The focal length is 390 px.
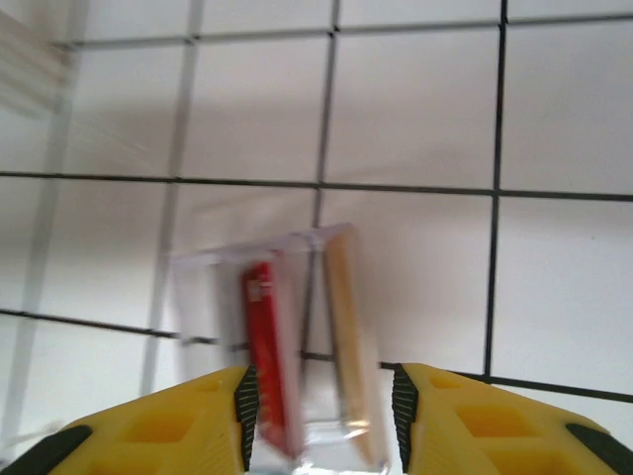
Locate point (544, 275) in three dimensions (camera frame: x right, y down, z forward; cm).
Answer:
(12.0, 1.8, 20.4)

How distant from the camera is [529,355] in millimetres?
202

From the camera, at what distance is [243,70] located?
25.6 cm

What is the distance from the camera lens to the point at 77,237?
27.0 centimetres

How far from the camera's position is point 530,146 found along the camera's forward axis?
0.700ft

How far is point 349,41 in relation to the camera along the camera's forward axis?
9.57 inches

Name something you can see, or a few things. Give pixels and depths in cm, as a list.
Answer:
- red credit card (265, 366): 18.4 cm

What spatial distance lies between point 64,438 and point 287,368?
113 mm

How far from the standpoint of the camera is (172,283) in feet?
0.821

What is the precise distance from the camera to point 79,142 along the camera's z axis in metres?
0.278

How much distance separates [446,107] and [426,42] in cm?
4.3

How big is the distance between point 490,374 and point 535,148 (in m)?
0.124

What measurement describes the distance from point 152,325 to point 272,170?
0.409 feet

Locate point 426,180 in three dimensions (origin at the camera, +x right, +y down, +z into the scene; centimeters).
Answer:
(6.3, -3.5, 22.3)

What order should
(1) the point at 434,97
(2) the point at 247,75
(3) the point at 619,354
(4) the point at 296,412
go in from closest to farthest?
1. (4) the point at 296,412
2. (3) the point at 619,354
3. (1) the point at 434,97
4. (2) the point at 247,75

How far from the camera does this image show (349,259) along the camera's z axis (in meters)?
0.227

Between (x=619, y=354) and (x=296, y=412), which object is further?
(x=619, y=354)

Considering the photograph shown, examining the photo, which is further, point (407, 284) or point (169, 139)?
point (169, 139)
